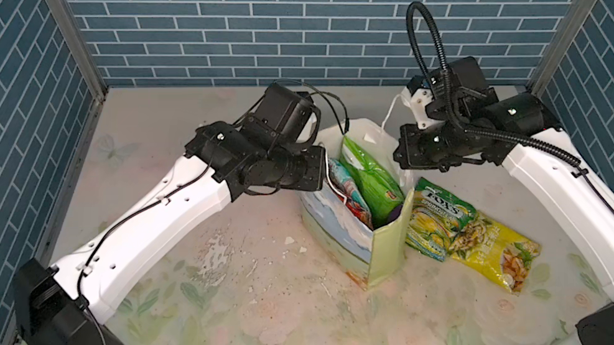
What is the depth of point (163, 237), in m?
0.465
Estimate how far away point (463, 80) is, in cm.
59.3
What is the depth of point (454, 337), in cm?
83.7
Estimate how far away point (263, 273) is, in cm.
91.4
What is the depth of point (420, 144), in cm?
68.4
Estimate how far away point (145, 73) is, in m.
1.234
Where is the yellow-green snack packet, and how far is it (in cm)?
(483, 243), 91.2 cm
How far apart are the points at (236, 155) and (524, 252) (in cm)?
68.9
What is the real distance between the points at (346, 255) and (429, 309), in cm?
21.6
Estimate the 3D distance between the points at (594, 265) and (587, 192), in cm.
7.6
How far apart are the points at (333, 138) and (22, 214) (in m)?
0.656
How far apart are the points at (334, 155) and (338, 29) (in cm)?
37.0
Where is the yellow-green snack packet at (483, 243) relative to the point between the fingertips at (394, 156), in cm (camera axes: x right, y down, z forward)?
20.1, 18.2, 12.4
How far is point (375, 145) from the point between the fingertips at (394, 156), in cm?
6.3
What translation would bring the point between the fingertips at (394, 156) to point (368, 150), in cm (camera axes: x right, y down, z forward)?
-3.3, -0.7, 7.8
